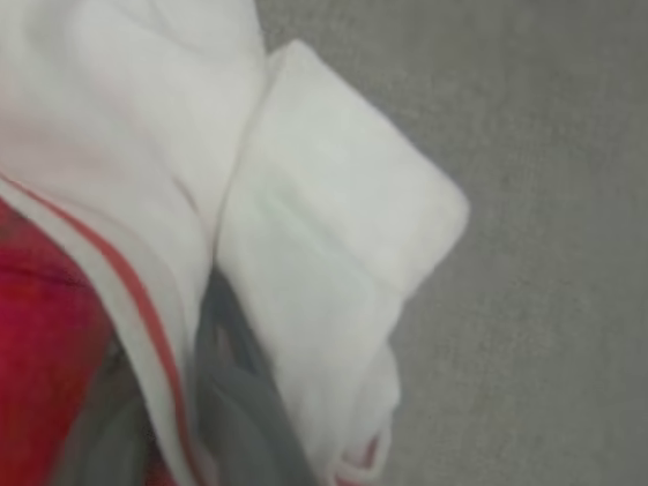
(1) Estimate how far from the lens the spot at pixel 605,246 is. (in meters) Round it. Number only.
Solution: 0.22
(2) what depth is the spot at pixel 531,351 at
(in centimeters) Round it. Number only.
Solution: 20
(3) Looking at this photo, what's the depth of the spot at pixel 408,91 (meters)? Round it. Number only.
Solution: 0.20
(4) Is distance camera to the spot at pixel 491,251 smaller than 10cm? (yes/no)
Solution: no
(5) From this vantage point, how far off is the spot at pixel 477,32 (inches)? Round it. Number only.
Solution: 8
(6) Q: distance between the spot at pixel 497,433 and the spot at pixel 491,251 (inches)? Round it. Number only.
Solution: 2
